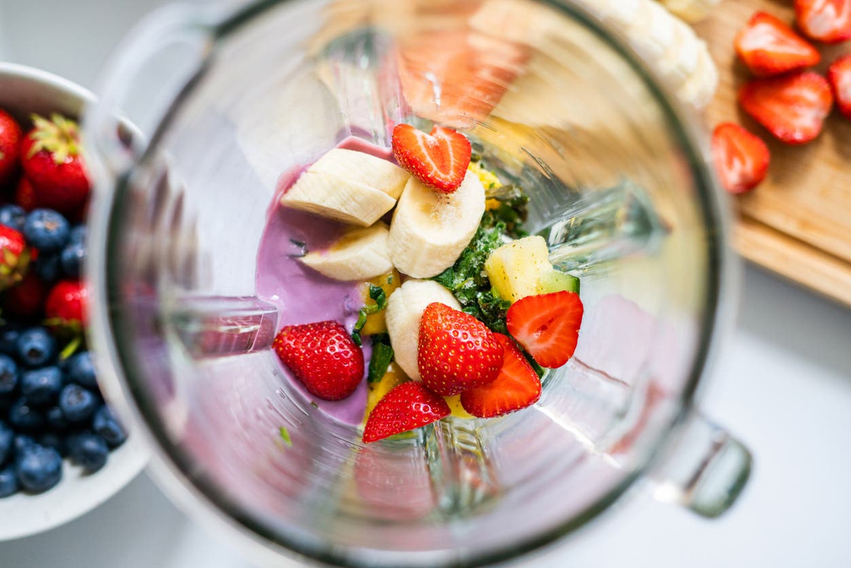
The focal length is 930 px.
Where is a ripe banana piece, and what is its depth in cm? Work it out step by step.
Position in the image: (347, 187)
Endpoints: (281, 198), (407, 181)
Apparent size = sqrt((407 - 281)^2 + (198 - 181)^2) = 127 px
Real size: about 4.0 cm
Depth = focal length * real size / apparent size = 930 * 4.0 / 127 = 29.3 cm
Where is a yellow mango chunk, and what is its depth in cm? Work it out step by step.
Position in the image: (379, 316)
Endpoints: (369, 335), (393, 268)
Apparent size = sqrt((393 - 369)^2 + (335 - 268)^2) = 71 px
Real size: about 2.3 cm
Depth = focal length * real size / apparent size = 930 * 2.3 / 71 = 30.1 cm
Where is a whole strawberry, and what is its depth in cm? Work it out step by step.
Position in the image: (56, 164)
Endpoints: (43, 117), (66, 212)
Apparent size = sqrt((66 - 43)^2 + (212 - 117)^2) = 98 px
Real size: about 3.6 cm
Depth = focal length * real size / apparent size = 930 * 3.6 / 98 = 34.2 cm
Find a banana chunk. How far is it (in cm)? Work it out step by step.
Position in the image: (434, 225)
Endpoints: (396, 268), (478, 180)
Apparent size = sqrt((478 - 396)^2 + (268 - 180)^2) = 120 px
Real size: about 3.8 cm
Depth = focal length * real size / apparent size = 930 * 3.8 / 120 = 29.4 cm
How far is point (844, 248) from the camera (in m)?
0.416
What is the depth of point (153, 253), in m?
0.246
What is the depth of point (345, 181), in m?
0.291
